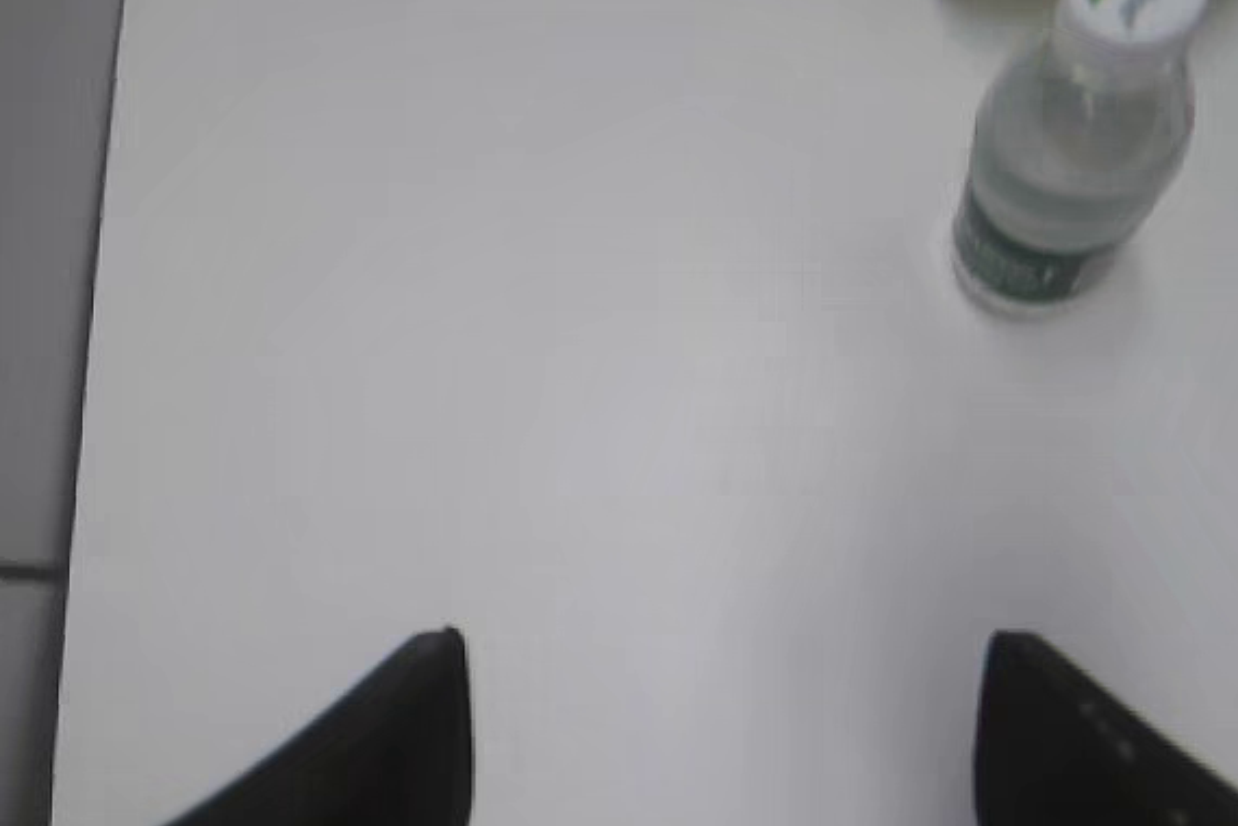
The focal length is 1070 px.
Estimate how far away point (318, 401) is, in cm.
43.1
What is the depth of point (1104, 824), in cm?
8.6
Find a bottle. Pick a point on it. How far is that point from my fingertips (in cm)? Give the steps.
Where the fingertips would meet: at (719, 740), depth ≈ 12.0 cm
Bottle: at (1082, 124), depth ≈ 28.1 cm
Ahead = object depth - fingertip depth = 28.1 - 12.0 = 16.1 cm
Right of the fingertips ≈ 9.9 cm
Down from the fingertips ≈ -11.4 cm
Distance = √(ahead² + right² + down²) = √(16.1² + 9.9² + (-11.4)²) = 22.1 cm
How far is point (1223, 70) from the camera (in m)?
0.406
